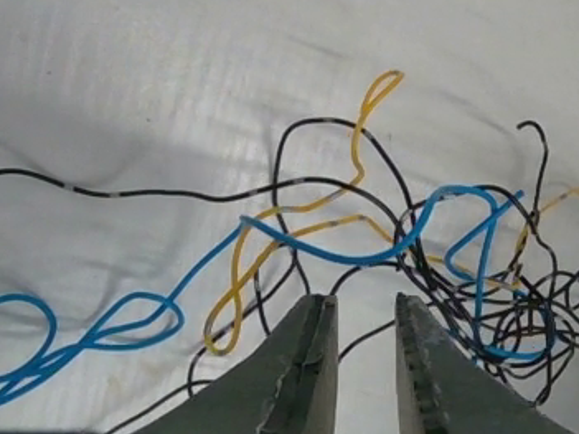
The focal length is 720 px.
Q: Measure how far the spot at pixel (103, 320) and the spot at pixel (561, 327) are from each other. Use centimetres.
A: 17.6
Q: Kindly provide the distance between the spot at pixel (159, 17) and the spot at pixel (449, 84). Use centimetres.
A: 9.7
Q: I need the actual distance from the spot at pixel (249, 279) to the spot at pixel (414, 116), not the on-screen one. Use centimetres.
A: 7.7
Q: If I'm looking through this camera, how far away is the spot at pixel (561, 327) in centimetres?
A: 28.1
Q: Which has the larger distance to the camera, the spot at pixel (159, 17) or the spot at pixel (449, 84)?
A: spot at pixel (449, 84)
